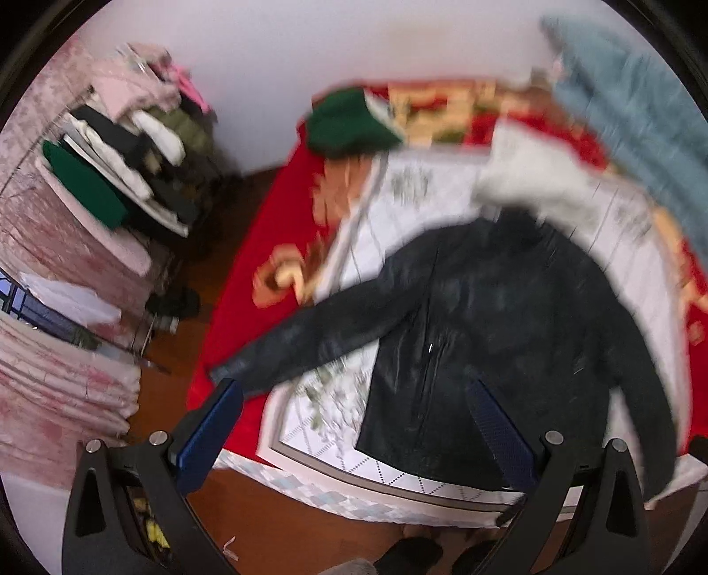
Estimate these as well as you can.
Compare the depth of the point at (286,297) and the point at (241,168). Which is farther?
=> The point at (241,168), I'd say.
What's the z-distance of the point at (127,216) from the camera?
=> That's 103.3 cm.
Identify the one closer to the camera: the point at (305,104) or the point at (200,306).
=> That would be the point at (305,104).
